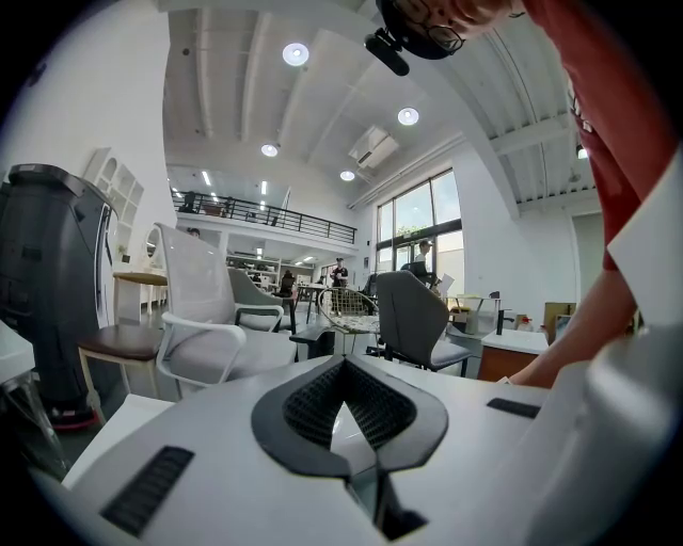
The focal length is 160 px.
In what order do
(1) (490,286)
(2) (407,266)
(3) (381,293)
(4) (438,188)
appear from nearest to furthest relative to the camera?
(3) (381,293), (2) (407,266), (1) (490,286), (4) (438,188)

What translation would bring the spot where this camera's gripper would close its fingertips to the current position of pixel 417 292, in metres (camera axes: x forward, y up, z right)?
(0.493, -0.015, 0.303)

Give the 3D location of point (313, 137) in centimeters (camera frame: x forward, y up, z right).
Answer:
(405.6, 431.8, -82.4)

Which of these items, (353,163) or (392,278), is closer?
(392,278)

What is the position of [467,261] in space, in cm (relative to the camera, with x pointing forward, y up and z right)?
(288.2, 29.4, 271.5)

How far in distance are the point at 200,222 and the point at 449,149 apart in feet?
24.046

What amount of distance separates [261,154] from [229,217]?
2370 mm

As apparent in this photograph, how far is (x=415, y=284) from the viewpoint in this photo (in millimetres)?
601

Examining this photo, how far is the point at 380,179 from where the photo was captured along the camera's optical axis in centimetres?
493.2

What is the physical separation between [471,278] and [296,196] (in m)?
5.692

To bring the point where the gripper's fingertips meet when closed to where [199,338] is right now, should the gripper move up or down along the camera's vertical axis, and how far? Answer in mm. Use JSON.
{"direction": "down", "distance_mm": 205}

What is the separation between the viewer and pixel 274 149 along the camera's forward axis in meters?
3.716

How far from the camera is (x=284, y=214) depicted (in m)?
5.140

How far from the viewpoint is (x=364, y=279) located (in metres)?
5.792

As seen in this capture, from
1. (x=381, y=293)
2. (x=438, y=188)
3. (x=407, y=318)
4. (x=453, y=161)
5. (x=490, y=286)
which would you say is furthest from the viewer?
(x=438, y=188)

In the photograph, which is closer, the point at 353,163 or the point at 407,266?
the point at 407,266

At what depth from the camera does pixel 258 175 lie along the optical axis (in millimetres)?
4509

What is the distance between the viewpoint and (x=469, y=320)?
8.588 ft

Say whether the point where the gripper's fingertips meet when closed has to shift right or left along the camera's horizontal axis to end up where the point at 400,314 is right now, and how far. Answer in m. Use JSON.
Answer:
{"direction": "right", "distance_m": 0.279}

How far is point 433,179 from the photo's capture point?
385.3cm

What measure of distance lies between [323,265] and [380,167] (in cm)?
427.3

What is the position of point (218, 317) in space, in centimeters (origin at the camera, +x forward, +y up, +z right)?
(65.1, -19.9, -58.0)

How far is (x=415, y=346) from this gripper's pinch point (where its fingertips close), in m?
0.701

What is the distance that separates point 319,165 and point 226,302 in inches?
237.21

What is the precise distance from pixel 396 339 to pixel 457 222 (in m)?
3.992

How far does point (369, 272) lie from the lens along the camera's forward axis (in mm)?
5617

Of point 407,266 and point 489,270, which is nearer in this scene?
point 407,266
